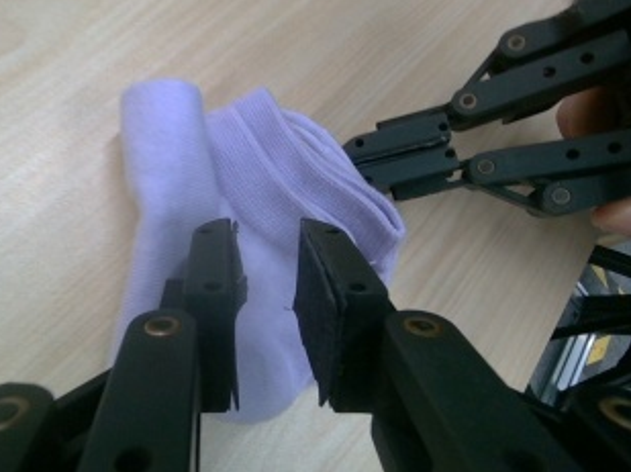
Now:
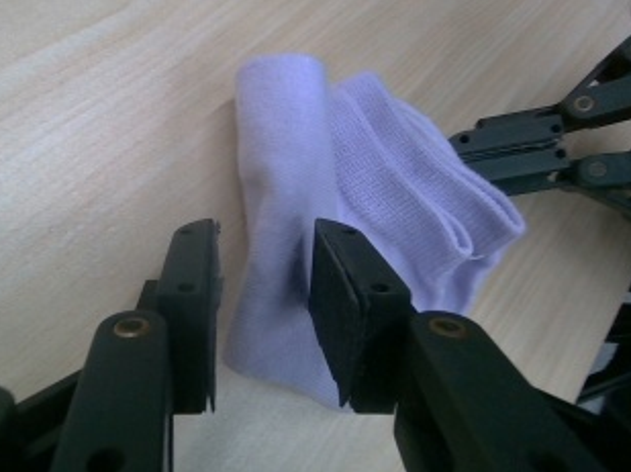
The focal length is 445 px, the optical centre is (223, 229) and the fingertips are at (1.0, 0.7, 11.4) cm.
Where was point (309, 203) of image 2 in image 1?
[181, 220]
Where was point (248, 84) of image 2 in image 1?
[127, 110]
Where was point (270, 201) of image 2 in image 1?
[142, 221]
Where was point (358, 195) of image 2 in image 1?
[249, 209]
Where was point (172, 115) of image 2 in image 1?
[69, 144]
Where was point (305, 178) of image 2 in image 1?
[176, 197]
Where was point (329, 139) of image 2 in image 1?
[206, 158]
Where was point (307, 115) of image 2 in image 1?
[176, 136]
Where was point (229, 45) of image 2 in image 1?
[128, 73]
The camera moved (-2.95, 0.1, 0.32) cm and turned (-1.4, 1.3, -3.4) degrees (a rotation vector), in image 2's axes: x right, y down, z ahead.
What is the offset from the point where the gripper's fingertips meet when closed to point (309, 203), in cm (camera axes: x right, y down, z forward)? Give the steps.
In image 1: (181, 220)
Lens distortion: small
Without the rotation = (181, 220) rotated by (1.4, -1.3, 3.4) degrees = (172, 206)
Parallax in x = 172 - 309 = -137 px
Pixels from centre = 172 - 223 = -51 px
Depth = (focal length * move right - pixels from centre * move ahead) / parallax = (445 * (-2.95) - (-51) * 0.32) / (-137) = (-1312.75 - (-16.32)) / (-137) = -1296.43 / (-137) = 9.5 cm
Right of the camera = (x - centre x) * depth / focal length = (309 - 223) * 9.5 / 445 = 1.8 cm
Down from the camera = (y - centre y) * depth / focal length = (203 - 229) * 9.5 / 445 = -0.6 cm
From the fingertips = (right, down, depth) - fingertips = (1.8, -0.6, 9.5) - (1.0, 0.7, 11.4) = (0.8, -1.3, -1.9) cm
Is that point where the fingertips would close? no
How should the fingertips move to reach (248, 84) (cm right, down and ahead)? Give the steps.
In image 1: (127, 110)
Lens distortion: small
Without the rotation = (127, 110) rotated by (1.4, -1.3, 3.4) degrees = (123, 92)
Parallax in x = 123 - 248 = -125 px
Pixels from centre = 123 - 223 = -100 px
Depth = (focal length * move right - pixels from centre * move ahead) / parallax = (445 * (-2.95) - (-100) * 0.32) / (-125) = (-1312.75 - (-32)) / (-125) = -1280.75 / (-125) = 10.2 cm
Right of the camera = (x - centre x) * depth / focal length = (248 - 223) * 10.2 / 445 = 0.6 cm
Down from the camera = (y - centre y) * depth / focal length = (84 - 229) * 10.2 / 445 = -3.3 cm
From the fingertips = (right, down, depth) - fingertips = (0.6, -3.3, 10.2) - (1.0, 0.7, 11.4) = (-0.4, -4.0, -1.2) cm
Is that point where the fingertips would close? no
